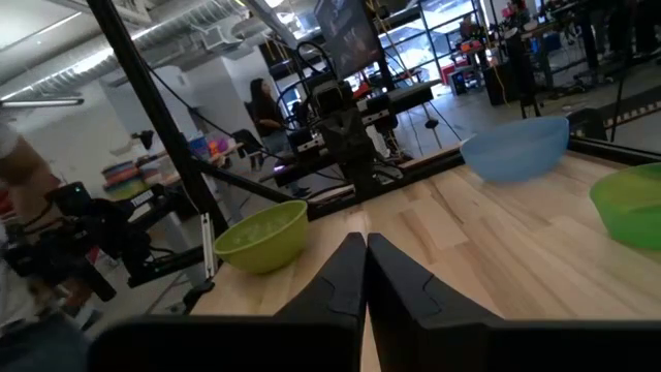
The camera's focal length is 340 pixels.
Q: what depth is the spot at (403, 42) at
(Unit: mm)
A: It's about 4662 mm away.
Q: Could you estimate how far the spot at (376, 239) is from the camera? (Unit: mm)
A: 102 mm or so.
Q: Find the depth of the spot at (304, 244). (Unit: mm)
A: Depth: 629 mm.
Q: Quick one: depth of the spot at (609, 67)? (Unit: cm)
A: Estimated at 349.6 cm.
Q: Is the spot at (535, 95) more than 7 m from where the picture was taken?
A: No
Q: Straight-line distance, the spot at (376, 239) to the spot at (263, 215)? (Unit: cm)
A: Just about 60.3 cm.
